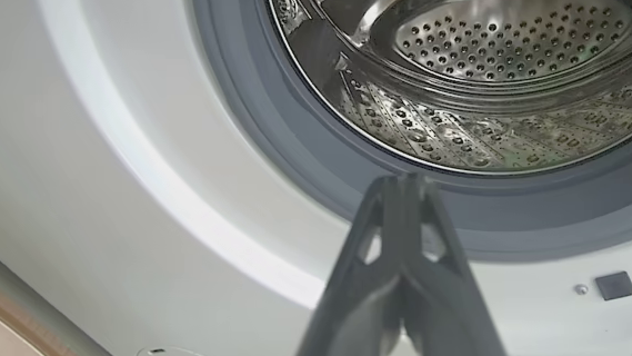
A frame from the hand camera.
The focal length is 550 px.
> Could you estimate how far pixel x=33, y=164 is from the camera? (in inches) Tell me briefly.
Pixel x=33, y=164 lies at roughly 16.5 in from the camera.
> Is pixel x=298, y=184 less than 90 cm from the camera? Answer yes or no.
yes
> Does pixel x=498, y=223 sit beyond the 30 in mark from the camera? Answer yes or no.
no
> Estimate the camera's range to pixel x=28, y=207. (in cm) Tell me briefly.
The estimated depth of pixel x=28, y=207 from the camera is 45.0 cm.
